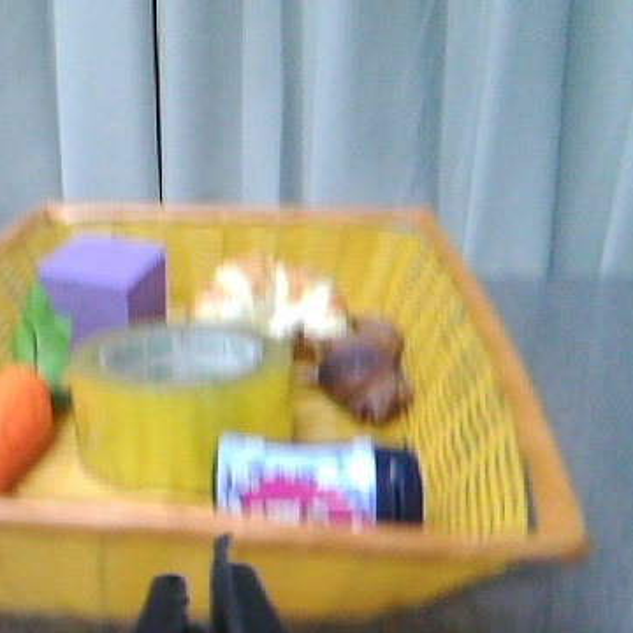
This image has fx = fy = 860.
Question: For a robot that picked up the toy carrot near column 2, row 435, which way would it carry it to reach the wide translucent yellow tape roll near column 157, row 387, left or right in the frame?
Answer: Right.

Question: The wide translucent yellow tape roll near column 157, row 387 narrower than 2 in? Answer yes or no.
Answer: No.

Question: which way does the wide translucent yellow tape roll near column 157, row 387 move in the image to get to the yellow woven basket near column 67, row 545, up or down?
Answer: Down.

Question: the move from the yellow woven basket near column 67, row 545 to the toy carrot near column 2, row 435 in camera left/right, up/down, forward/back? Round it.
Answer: Left by 2 in, up by 1 in, forward by 5 in.

